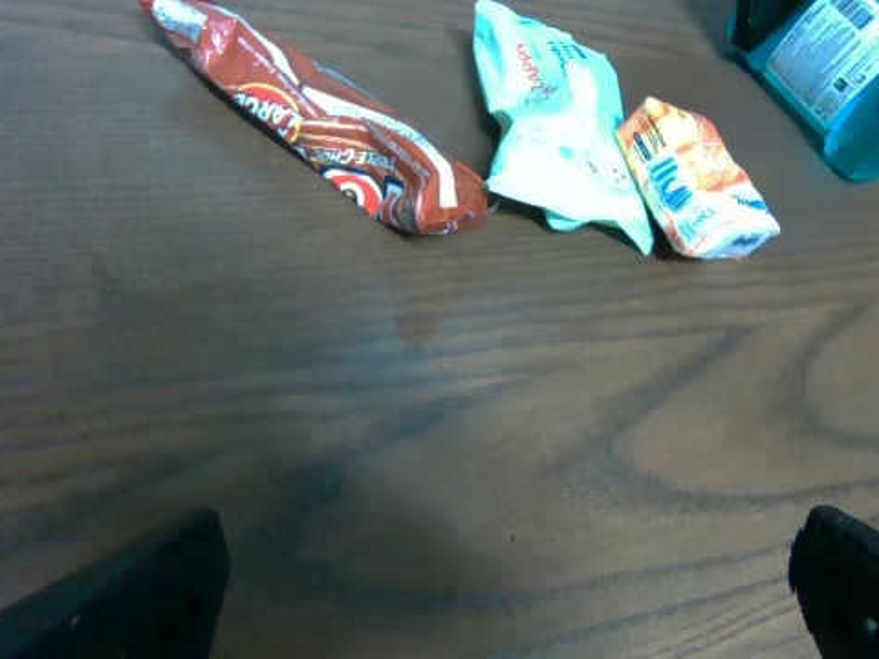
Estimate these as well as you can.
The separation between the fingertips and the red snack bar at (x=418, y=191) measures 15.1 cm.
The image puts the pale green packet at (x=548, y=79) at a depth of 26.8 cm.
The end effector points straight at the pale green packet after shifting 2.0 cm to the right and 5.6 cm up.
